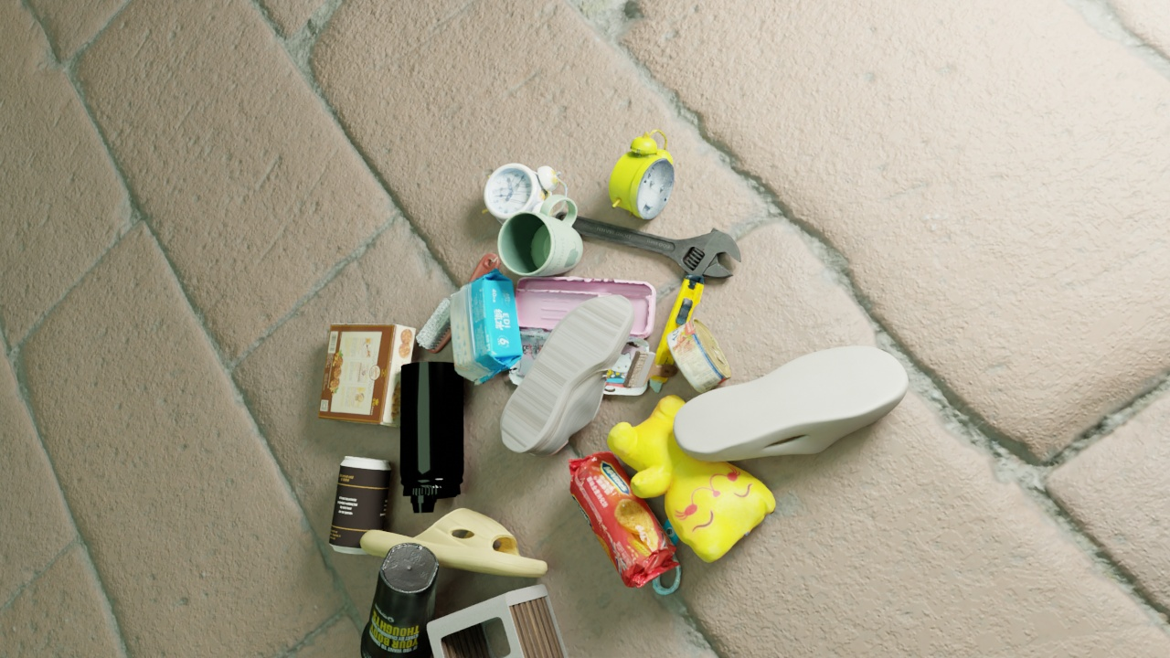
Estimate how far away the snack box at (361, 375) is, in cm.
121.5
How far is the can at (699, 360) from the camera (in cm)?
102.0
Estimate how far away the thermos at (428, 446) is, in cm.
114.5
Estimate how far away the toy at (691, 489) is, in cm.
99.5
